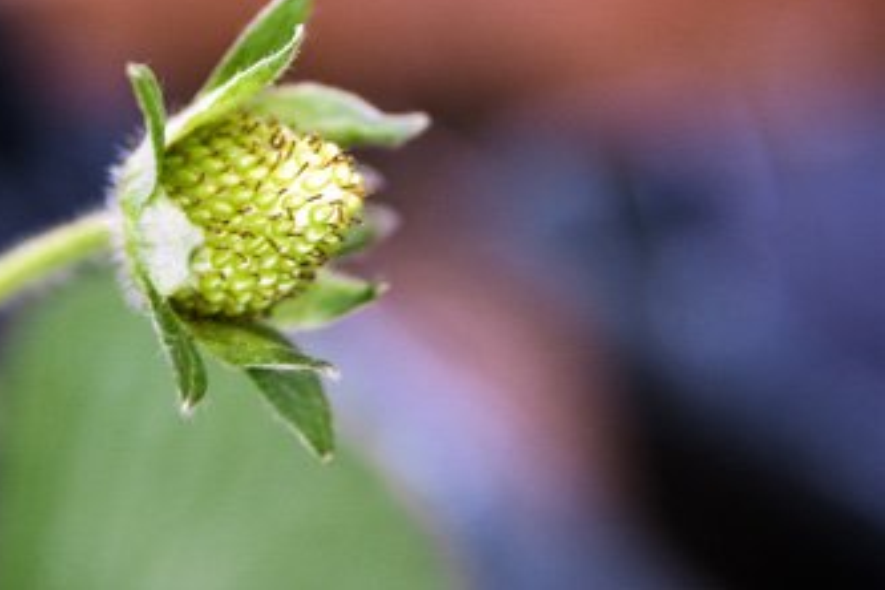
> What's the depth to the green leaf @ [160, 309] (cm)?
13.9 centimeters
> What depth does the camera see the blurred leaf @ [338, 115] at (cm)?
15.1 centimeters
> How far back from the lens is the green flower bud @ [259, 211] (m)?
0.146 meters
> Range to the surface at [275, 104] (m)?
0.151 meters
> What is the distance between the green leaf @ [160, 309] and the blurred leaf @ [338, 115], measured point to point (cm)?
1.7 centimeters
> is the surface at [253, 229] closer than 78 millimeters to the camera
no
